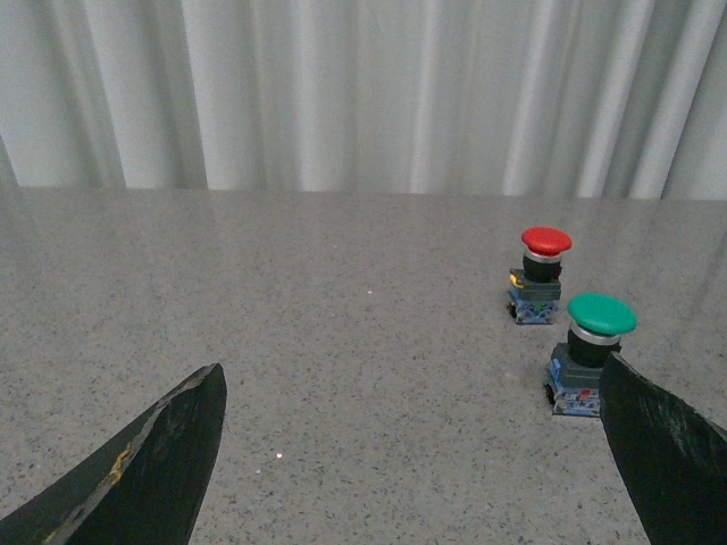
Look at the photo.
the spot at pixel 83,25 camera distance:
24 inches
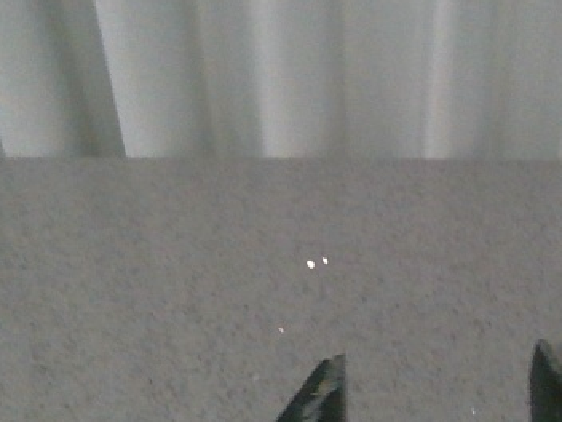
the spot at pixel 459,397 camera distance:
14 inches
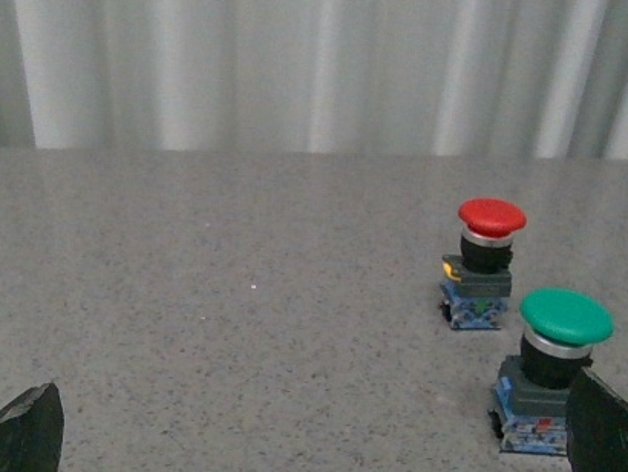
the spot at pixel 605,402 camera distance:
4 inches
